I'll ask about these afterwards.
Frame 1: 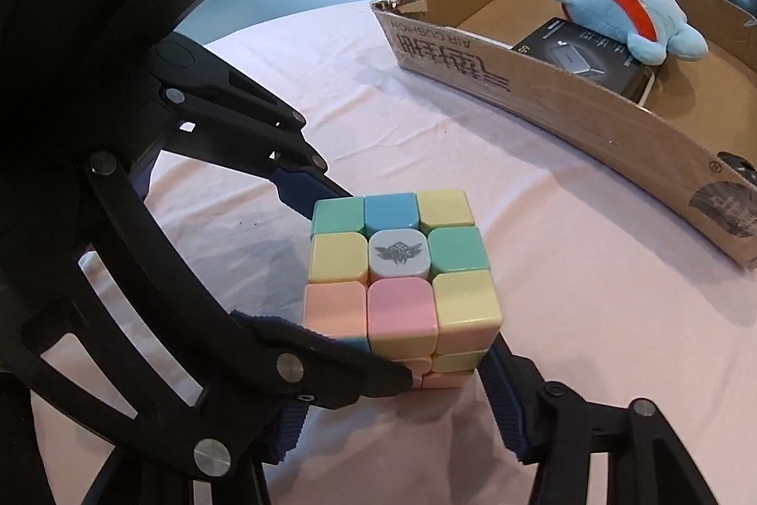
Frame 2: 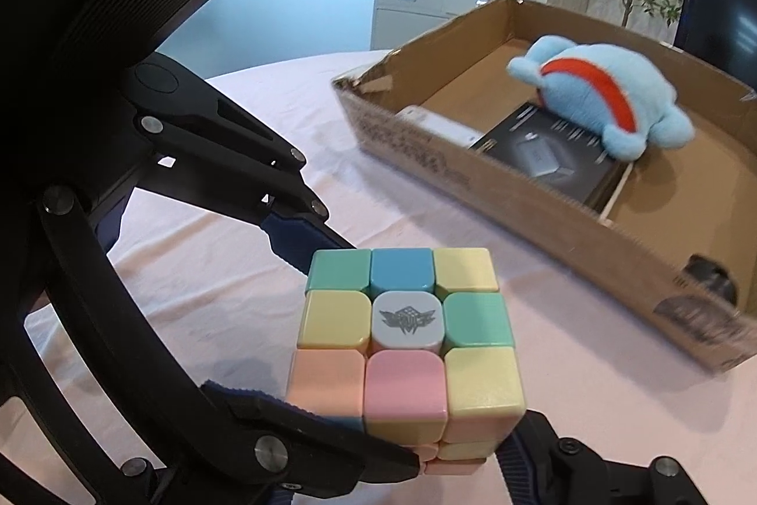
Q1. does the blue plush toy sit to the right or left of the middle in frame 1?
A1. right

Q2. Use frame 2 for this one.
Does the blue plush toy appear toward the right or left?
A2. right

